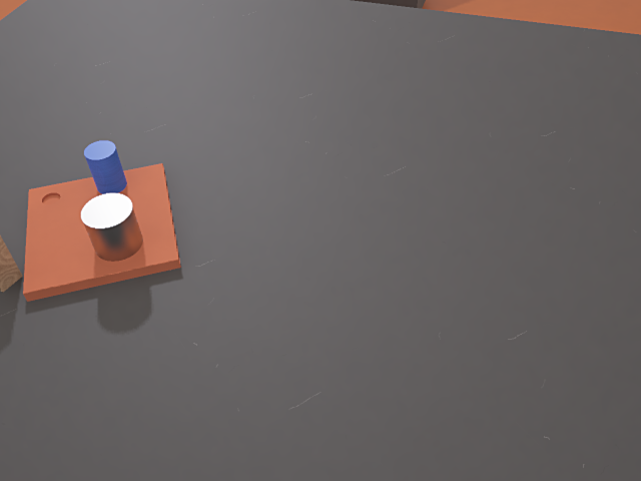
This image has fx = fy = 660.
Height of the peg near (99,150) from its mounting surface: 48 millimetres
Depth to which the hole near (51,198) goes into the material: 4 millimetres
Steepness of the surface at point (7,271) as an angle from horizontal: 90°
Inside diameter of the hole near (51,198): 19 millimetres
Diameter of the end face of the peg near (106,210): 47 millimetres
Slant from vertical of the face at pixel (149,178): 90°
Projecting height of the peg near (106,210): 45 millimetres
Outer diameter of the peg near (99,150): 32 millimetres
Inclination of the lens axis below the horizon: 46°
